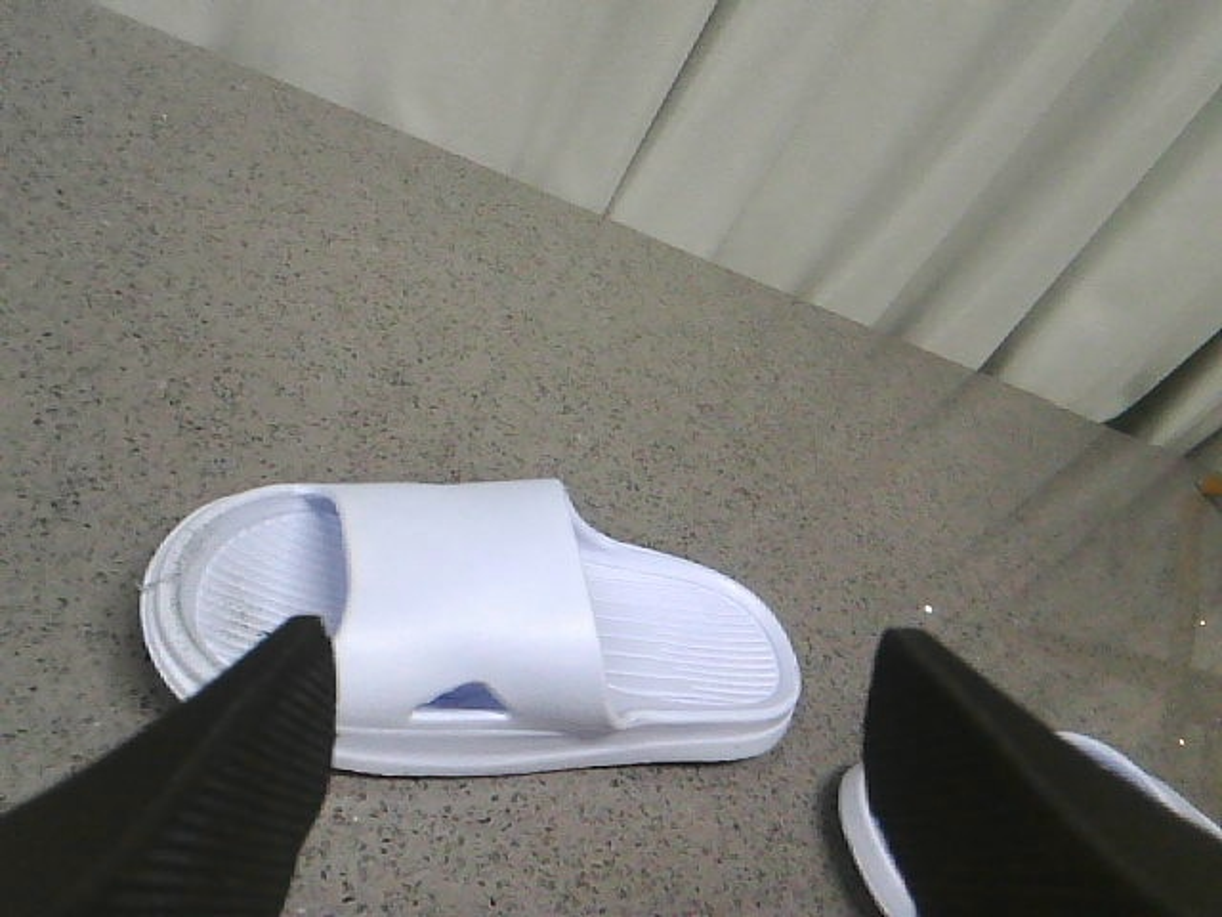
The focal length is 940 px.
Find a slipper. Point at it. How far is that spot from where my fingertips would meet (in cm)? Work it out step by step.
Where the fingertips would meet: at (608, 688), depth ≈ 11.6 cm
Slipper: at (510, 640), depth ≈ 27.9 cm
Forward = object depth − fingertip depth = 27.9 − 11.6 = 16.3 cm
Right of the fingertips ≈ -3.0 cm
Down from the fingertips ≈ 3.2 cm
Total distance = √(forward² + right² + down²) = √(16.3² + (-3.0)² + 3.2²) = 16.9 cm
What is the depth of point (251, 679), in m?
0.09
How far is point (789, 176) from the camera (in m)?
0.69
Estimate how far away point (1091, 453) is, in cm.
82.5
